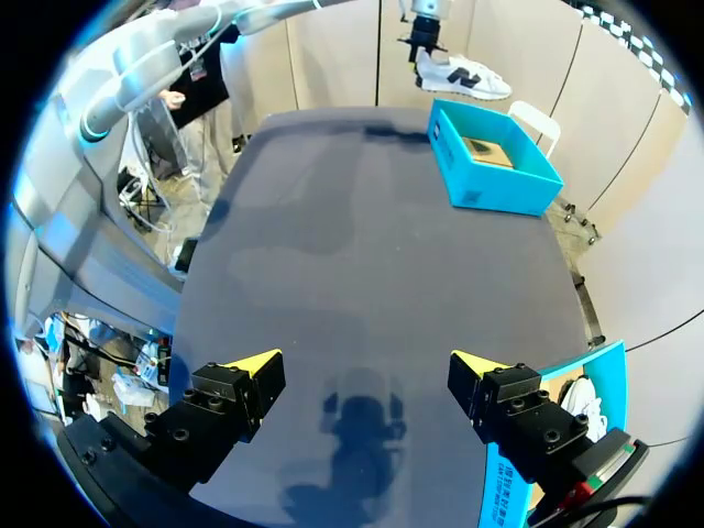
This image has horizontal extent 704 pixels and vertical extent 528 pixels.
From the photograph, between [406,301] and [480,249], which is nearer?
[406,301]

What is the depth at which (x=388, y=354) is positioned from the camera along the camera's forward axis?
375 mm

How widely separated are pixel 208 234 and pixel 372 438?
0.58 metres

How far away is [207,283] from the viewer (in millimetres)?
426

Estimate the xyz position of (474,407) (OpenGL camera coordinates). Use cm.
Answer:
(4.8, -6.2, -8.3)

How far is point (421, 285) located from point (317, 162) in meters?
0.45

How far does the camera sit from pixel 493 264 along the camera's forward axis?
0.46 m

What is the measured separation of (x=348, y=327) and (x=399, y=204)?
30.7 centimetres

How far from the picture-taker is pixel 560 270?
456mm

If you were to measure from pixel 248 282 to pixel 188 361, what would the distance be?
8.76 inches

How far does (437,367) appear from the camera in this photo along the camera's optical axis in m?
0.36

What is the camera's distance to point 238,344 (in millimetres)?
371

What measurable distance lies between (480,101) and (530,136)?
53.7 cm

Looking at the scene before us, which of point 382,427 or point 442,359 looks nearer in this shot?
point 382,427

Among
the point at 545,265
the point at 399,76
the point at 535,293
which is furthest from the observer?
the point at 399,76

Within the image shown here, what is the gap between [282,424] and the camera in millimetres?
312

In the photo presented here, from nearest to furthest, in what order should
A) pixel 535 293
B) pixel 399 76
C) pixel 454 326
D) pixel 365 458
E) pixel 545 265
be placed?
1. pixel 365 458
2. pixel 454 326
3. pixel 535 293
4. pixel 545 265
5. pixel 399 76

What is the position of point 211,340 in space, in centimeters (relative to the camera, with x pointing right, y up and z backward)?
(-31.1, -13.9, -37.1)

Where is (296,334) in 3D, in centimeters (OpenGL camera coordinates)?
(-12.6, -11.4, -38.6)

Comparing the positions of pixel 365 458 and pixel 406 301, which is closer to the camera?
pixel 365 458

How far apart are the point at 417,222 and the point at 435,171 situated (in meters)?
0.21

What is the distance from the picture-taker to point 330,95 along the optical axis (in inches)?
58.46

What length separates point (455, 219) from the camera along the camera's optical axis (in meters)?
0.51
